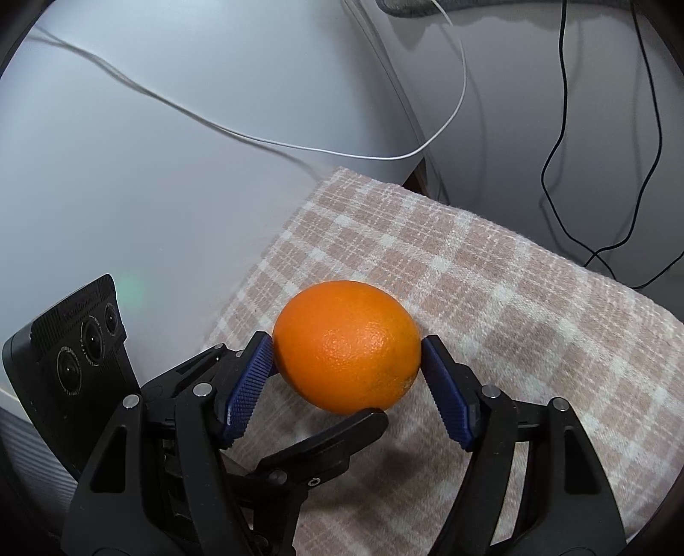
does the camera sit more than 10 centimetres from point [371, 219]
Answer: Yes.
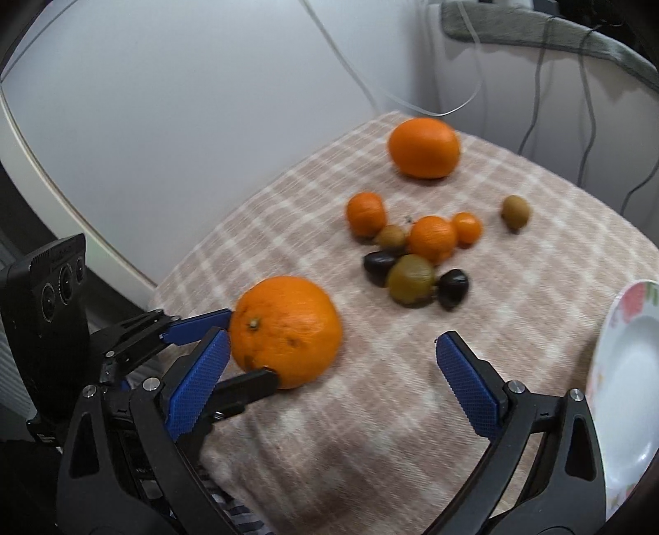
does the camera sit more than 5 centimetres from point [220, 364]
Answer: Yes.
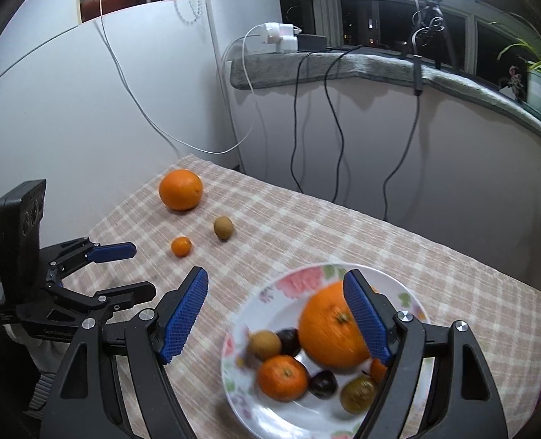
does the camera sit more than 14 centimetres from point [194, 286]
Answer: No.
